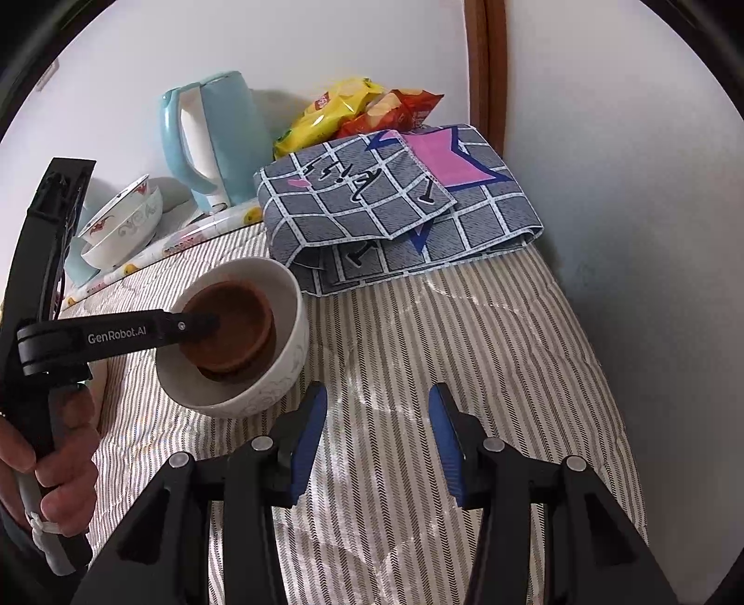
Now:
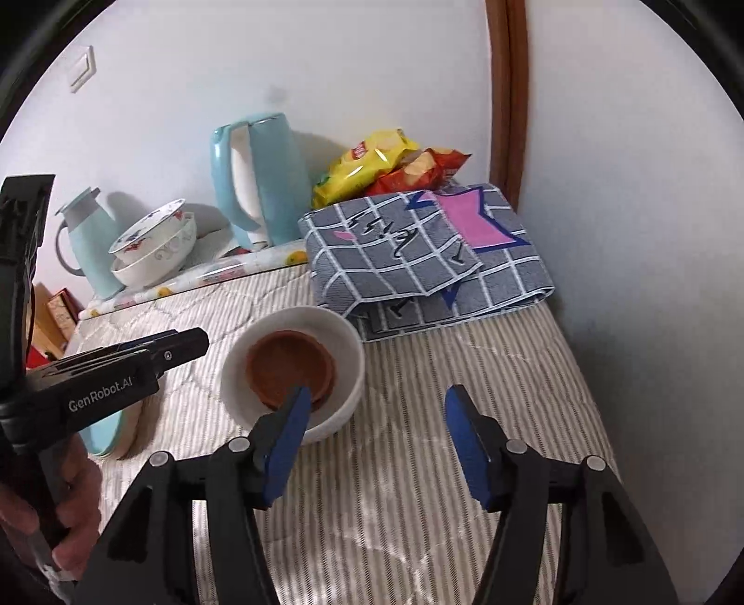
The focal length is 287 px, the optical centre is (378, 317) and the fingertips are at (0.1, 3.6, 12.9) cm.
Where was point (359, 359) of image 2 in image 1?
[298, 307]
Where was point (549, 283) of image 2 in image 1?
[537, 221]
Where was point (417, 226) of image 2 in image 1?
[380, 167]
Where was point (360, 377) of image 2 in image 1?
[302, 329]
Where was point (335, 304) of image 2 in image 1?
[280, 252]
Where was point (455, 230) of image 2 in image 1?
[424, 167]
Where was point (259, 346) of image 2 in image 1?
[195, 303]
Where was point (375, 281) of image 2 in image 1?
[326, 225]
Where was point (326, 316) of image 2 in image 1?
[268, 265]
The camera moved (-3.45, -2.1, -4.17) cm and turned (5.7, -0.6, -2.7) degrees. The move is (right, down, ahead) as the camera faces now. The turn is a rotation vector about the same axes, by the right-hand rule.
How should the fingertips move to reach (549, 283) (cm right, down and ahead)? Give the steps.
Match in image 1: (537, 221)
Lens distortion: too large to triangulate
Depth by eye ~ 26.9 cm
Right of the camera ~ 18.5 cm
Down from the camera ~ -3.6 cm
Offset = (right, down, depth) - fingertips = (18.5, -3.6, 26.9) - (0.1, 3.6, 12.9) = (18.4, -7.2, 14.0) cm
Between the fingers? no
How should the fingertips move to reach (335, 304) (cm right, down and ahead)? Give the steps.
Match in image 1: (280, 252)
Lens distortion: too large to triangulate
Depth by eye ~ 26.1 cm
Right of the camera = (x - centre x) * depth / focal length = (335 - 378) * 26.1 / 287 = -3.9 cm
Down from the camera = (y - centre y) * depth / focal length = (304 - 317) * 26.1 / 287 = -1.2 cm
Offset = (right, down, depth) - fingertips = (-3.9, -1.2, 26.1) - (0.1, 3.6, 12.9) = (-4.0, -4.8, 13.2) cm
Between the fingers? no
